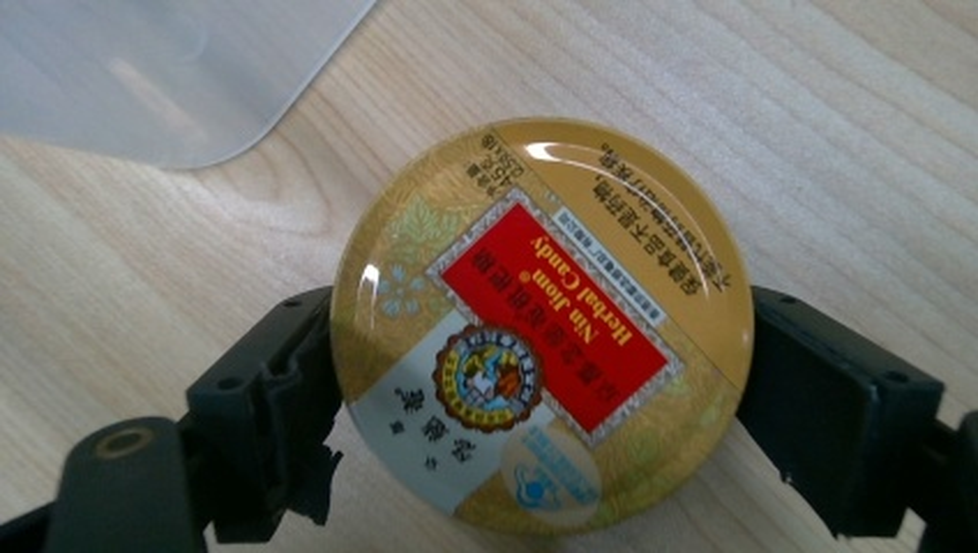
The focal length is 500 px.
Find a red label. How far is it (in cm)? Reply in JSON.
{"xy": [524, 286], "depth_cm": 8.3}
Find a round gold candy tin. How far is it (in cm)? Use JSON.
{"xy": [545, 316], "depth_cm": 8.3}
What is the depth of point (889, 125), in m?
0.10
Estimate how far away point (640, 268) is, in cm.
8.2
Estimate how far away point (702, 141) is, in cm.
10.3
